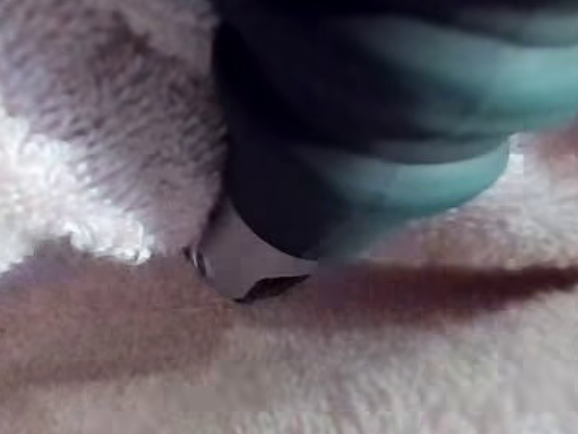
Next, the distance between the spot at pixel (74, 311) and the spot at pixel (522, 16). Give it in inches. Answer in JSON.
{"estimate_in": 4.0}
Depth to the spot at pixel (522, 16), please. Give it in inches. Answer in JSON.
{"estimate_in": 2.5}
Looking at this photo, what's the depth of the spot at pixel (74, 311)? Give it in inches. Answer in JSON.
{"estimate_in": 4.2}
How far does the spot at pixel (40, 82) lie from the point of view of this shot? Give it in inches. Answer in JSON.
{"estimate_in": 3.0}
How far does the spot at pixel (572, 42) lie from the point of view of this shot? Give it in inches. Answer in JSON.
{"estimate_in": 2.7}
